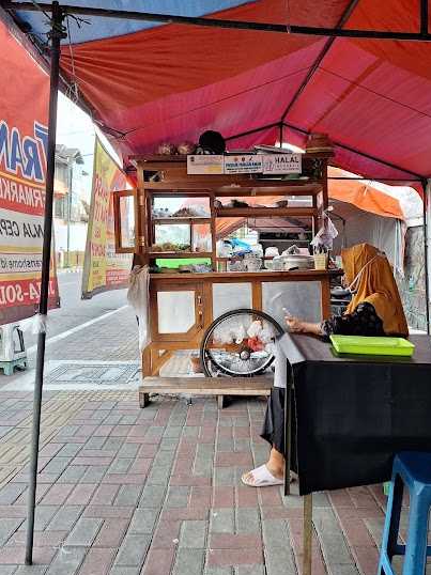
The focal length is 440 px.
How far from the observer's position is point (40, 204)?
8.06 ft

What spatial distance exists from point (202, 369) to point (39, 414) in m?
2.72

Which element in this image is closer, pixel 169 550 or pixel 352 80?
pixel 169 550

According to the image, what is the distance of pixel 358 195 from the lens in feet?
27.9

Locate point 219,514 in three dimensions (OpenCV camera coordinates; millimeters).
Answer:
(30, 1332, 2683)

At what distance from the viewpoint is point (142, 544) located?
8.02 feet

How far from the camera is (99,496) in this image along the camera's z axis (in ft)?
9.64

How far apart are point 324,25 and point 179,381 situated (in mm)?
3544

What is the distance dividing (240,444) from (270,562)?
1365mm

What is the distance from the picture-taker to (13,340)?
5.89m

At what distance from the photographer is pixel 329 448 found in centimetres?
202

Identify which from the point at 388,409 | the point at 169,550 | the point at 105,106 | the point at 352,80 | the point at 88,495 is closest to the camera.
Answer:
the point at 388,409

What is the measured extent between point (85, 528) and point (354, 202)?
764cm

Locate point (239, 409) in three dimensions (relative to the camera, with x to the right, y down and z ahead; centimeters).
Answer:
(24, 120, 441)

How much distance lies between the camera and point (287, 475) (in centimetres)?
280

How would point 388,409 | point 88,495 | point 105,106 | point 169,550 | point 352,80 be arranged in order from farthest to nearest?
point 352,80
point 105,106
point 88,495
point 169,550
point 388,409

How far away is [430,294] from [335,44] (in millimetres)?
4990

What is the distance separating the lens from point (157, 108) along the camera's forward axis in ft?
14.1

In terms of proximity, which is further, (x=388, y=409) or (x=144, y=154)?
(x=144, y=154)

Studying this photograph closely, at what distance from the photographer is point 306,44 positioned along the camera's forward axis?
3.71m

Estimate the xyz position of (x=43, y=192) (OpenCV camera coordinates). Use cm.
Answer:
(-97, -54, 253)

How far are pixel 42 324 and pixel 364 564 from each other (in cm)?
201

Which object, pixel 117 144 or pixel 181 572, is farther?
pixel 117 144
